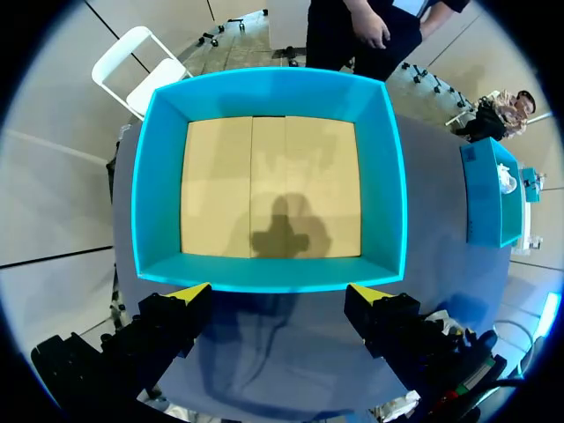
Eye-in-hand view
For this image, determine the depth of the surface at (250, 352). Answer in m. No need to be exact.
0.34 meters
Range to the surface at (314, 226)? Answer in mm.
340 millimeters
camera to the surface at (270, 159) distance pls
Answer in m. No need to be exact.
0.34 meters
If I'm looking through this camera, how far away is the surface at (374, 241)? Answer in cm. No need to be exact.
29 centimeters
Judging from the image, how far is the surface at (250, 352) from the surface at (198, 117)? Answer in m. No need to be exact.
0.53 meters
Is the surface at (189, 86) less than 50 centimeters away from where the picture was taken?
yes
